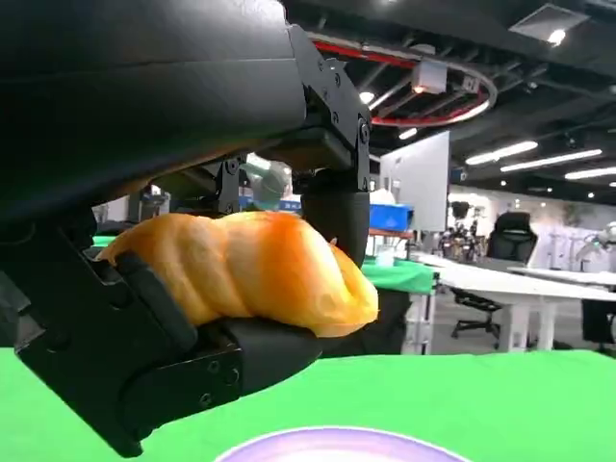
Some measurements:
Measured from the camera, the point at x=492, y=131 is 561.9 cm away.
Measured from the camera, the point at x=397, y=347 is 99.8 cm away.
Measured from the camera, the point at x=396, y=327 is 99.8 cm away.
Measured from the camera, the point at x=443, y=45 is 412.3 cm away.
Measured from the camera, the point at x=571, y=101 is 467.9 cm away.
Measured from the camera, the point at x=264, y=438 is 25.8 cm away.
